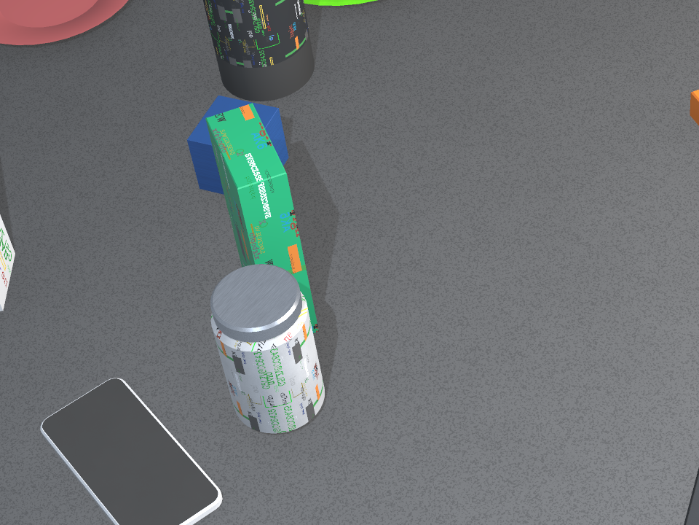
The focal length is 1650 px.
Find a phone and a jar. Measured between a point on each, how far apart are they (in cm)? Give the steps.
Phone: at (129, 459), depth ≈ 123.6 cm
Jar: at (267, 348), depth ≈ 117.0 cm
Offset across the image ≈ 13.7 cm
Depth offset = 123.6 − 117.0 = 6.6 cm
Total distance = √(offset across the image² + depth offset²) = √(13.7² + 6.6²) = 15.2 cm
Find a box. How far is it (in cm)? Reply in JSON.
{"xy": [258, 196], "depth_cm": 119.0}
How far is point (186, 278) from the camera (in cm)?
136.8
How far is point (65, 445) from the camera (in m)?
1.253
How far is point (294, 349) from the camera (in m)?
1.183
